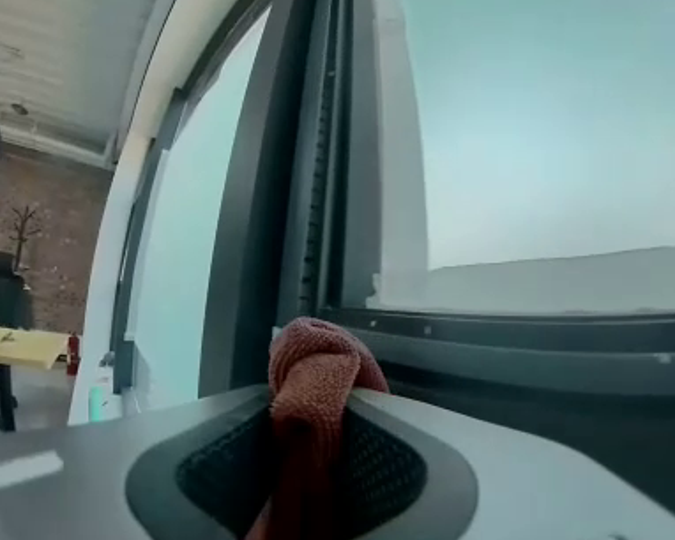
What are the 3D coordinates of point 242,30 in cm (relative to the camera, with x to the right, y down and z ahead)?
(-47.5, -127.3, 106.0)

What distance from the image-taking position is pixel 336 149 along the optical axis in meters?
0.228

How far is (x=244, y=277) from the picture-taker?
0.204m

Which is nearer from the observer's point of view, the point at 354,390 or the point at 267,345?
the point at 354,390

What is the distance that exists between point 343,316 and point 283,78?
24.4 centimetres

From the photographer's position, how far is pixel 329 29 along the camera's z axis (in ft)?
0.795

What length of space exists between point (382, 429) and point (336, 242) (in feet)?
0.537

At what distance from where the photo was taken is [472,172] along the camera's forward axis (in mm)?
203

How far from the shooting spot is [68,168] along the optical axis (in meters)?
2.245

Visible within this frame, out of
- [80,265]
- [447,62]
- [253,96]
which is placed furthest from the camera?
[80,265]

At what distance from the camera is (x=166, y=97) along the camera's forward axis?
1.613 meters

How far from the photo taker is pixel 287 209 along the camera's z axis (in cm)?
22.6

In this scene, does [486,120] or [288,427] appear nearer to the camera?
[288,427]

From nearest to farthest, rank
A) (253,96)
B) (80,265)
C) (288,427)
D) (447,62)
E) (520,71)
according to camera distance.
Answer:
(288,427) → (520,71) → (447,62) → (253,96) → (80,265)

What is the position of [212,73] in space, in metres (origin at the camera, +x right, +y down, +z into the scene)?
(-0.749, -1.223, 1.305)

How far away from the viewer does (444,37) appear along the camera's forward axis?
0.751 feet

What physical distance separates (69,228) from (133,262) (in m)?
2.164

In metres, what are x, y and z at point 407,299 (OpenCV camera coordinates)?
(0.060, 0.025, 0.228)

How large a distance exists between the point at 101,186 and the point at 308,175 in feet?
12.616

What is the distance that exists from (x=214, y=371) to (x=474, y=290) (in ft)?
0.729

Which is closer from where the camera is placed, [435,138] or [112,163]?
[435,138]

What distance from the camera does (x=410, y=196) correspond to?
0.793 feet

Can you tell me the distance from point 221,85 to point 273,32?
0.748m
